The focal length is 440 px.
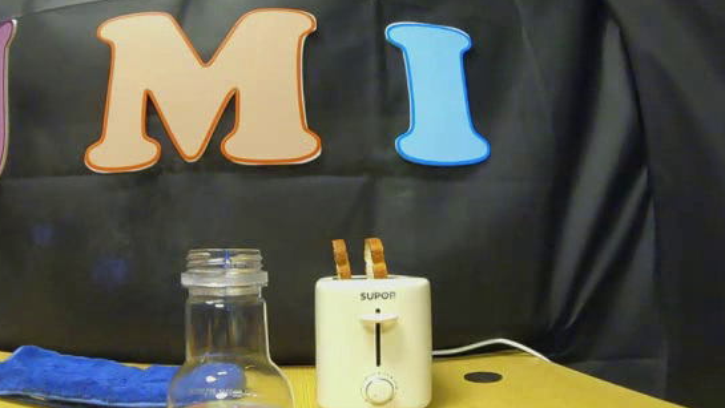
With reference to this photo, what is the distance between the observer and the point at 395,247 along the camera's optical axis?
721 millimetres

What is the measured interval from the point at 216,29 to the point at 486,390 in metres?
0.834

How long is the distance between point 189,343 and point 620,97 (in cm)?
96.8

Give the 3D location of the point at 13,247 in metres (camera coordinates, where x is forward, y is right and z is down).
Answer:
(0.582, -0.634, 0.066)

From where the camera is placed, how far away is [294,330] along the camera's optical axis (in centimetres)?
68.8

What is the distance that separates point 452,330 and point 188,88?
2.239 ft

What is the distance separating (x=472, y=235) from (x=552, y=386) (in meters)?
0.324

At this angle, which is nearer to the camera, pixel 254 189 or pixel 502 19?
pixel 254 189

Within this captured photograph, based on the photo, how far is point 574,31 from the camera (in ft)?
2.733

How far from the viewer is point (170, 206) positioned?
26.20 inches

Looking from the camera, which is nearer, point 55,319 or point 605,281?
point 55,319

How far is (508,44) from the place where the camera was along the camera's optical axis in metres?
0.823

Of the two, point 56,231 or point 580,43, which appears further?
point 580,43

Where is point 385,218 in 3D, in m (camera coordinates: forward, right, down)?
(0.727, 0.039, 0.028)

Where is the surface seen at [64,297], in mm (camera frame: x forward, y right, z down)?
(611, -536, 174)

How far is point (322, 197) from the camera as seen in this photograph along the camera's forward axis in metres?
0.711

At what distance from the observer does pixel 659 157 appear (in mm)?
745

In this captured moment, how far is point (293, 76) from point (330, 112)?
0.333 ft

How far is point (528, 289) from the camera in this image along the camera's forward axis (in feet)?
2.449

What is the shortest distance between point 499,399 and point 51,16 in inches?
44.49

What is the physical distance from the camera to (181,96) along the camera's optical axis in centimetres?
68.1
